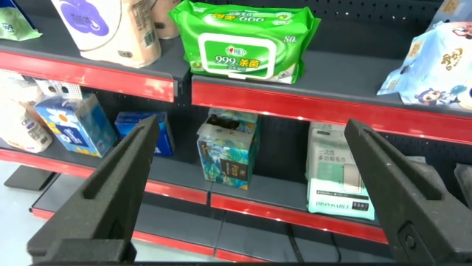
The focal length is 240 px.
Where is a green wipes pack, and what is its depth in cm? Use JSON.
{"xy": [246, 41], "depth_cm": 34.5}
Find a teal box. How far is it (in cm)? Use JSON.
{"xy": [74, 117], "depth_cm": 64.5}
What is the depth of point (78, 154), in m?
0.764
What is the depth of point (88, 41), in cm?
40.8
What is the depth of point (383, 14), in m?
0.548
